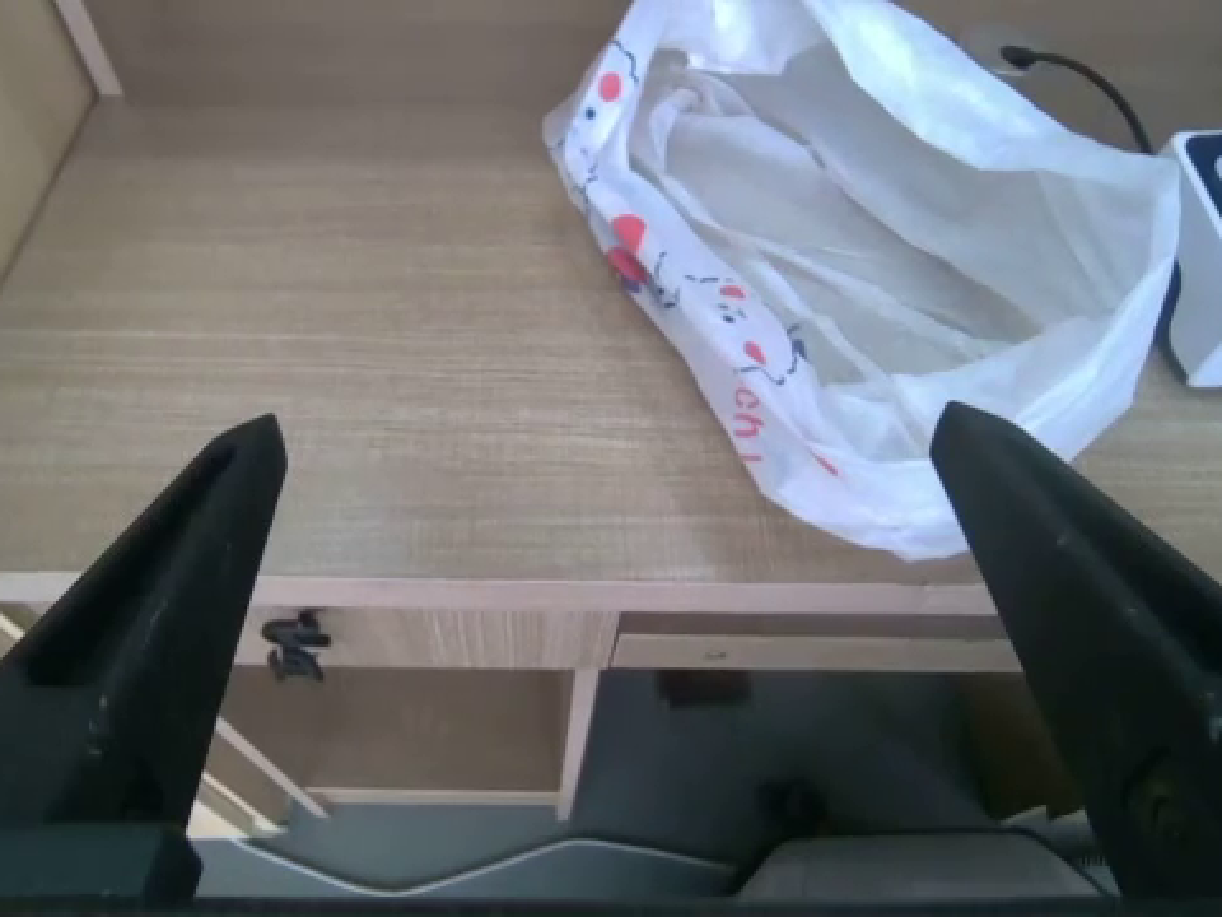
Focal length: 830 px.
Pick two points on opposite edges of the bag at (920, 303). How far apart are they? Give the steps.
Real size ≈ 28.7 cm
Endpoints: (567, 103), (1118, 416)
Apparent size = √((1118 − 567)² + (416 − 103)²) = 634 px
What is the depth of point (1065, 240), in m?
0.356
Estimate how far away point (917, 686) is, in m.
1.046
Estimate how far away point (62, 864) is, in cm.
6.0
